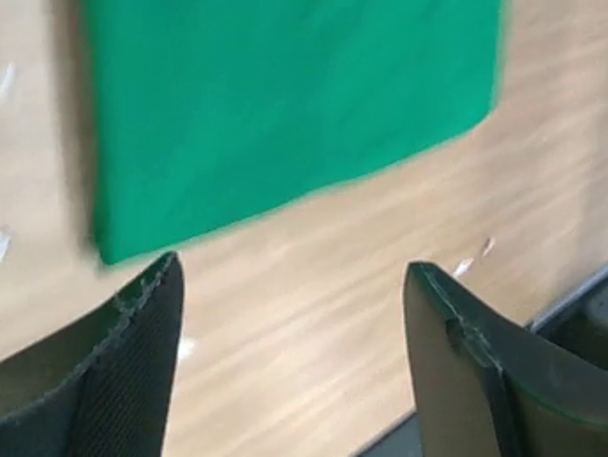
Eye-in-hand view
Q: What's the z-distance of pixel (374, 302) from the camera (centimetres)?
A: 38.2 cm.
Q: Is pixel (582, 276) more remote from the camera than pixel (513, 127)?
A: Yes.
Q: What is the depth value of pixel (332, 147) (centimetres)?
A: 29.5 cm.
Q: How far away does pixel (508, 359) sit from the point where this was shot (centimetres)?
A: 9.0 cm.
Q: Between pixel (436, 304) and pixel (332, 147), what's the distance (centimetres)?
A: 18.7 cm.
Q: pixel (541, 124) further than 20 cm from cam
A: Yes.
Q: How far away from the viewer does pixel (436, 304) sit (centimetres)?
A: 11.5 cm.
